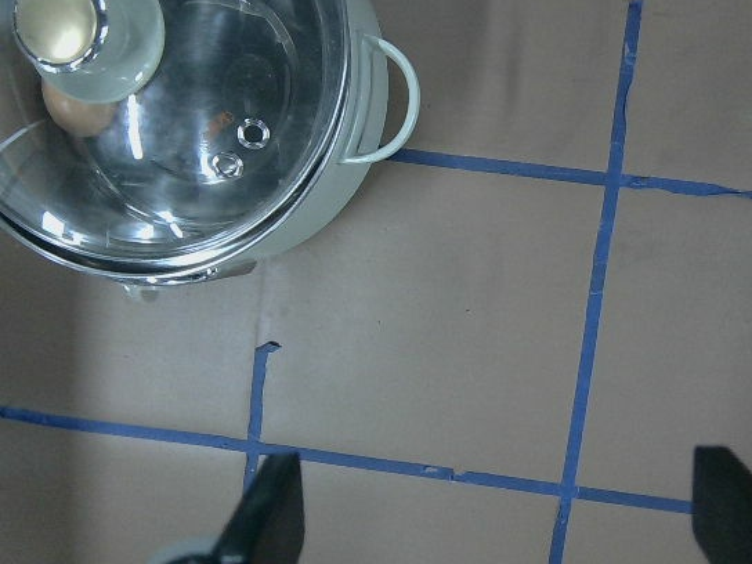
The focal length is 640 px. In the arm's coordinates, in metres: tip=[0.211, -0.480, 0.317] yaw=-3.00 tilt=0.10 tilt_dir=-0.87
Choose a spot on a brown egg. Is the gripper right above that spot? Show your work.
Brown egg: at (85, 120)
Where the gripper would land: (485, 298)
Offset right in the picture ≈ -0.254 m
Offset up in the picture ≈ 0.127 m
Picture right, in the arm's axes = (cos(yaw), sin(yaw)) = (cos(-3.00), sin(-3.00)) = (-0.990, -0.141)
Picture up, in the arm's axes = (-sin(yaw), cos(yaw)) = (0.141, -0.990)
Move = offset right × picture right + offset up × picture up = -0.254 × (-0.990, -0.141) + 0.127 × (0.141, -0.990) = (0.269, -0.090) m
New position = tip + move = (0.211, -0.480) + (0.269, -0.090) = (0.480, -0.570) m
Distance to move = √(0.269² + (-0.090)²) = 0.284 m
Lined up (within 0.02 m)? 0.284 ≥ 0.02, so no
